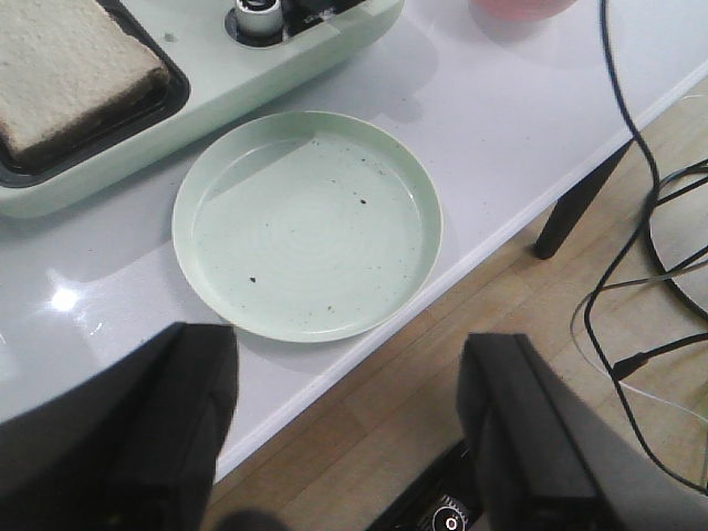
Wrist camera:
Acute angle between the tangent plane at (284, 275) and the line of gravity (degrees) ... 90 degrees
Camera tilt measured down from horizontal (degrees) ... 64 degrees
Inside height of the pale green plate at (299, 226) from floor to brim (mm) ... 15mm
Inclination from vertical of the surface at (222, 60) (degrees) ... 89 degrees
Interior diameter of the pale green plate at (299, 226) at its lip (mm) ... 175mm
